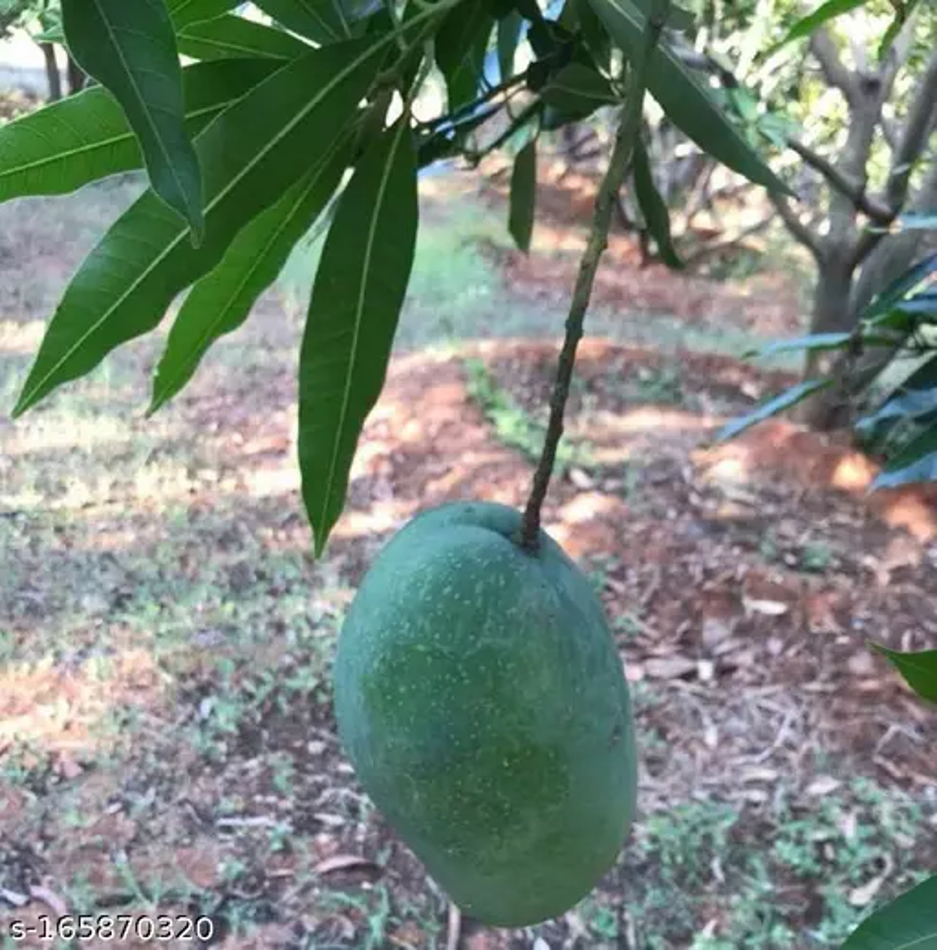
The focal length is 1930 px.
How far apart, point to point, are the green mango at <489, 714> and the mango leaf at <354, 319>?
=> 13.9 centimeters
How far apart, point to point, are pixel <449, 37> and pixel <491, 559>?
=> 18.1 centimeters
How far apart, point to point, are pixel <125, 90> and pixel <679, 83>?
=> 19.5 centimeters
Quick one: depth of the mango leaf at <354, 319>?
=> 63.2 centimeters
Work out how far pixel <679, 83> is from the camera's viewpoint.
=> 62.1 centimeters
is pixel <125, 90> nearer to camera compared to pixel <491, 559>
Return a boolean.
=> true
Depth to the green mango at <489, 714>, please.
=> 58.4 centimeters
More than 100 centimeters between the camera and pixel <449, 37>? Return a boolean.
=> false
